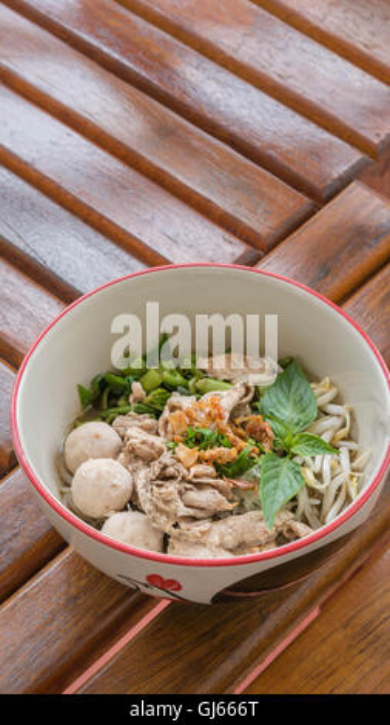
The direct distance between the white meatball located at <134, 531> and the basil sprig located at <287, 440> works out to 8.5 cm.
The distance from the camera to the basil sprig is 60.2 cm.
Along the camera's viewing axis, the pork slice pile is 57.4 cm out.
